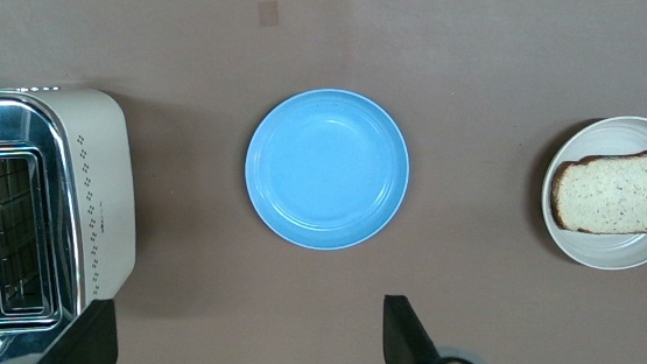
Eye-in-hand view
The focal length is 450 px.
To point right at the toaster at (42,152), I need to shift seven inches left and one inch up.
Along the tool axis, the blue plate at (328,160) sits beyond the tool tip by sixteen inches.
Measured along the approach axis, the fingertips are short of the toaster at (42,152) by eight inches.
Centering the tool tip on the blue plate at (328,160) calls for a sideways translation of three inches right.
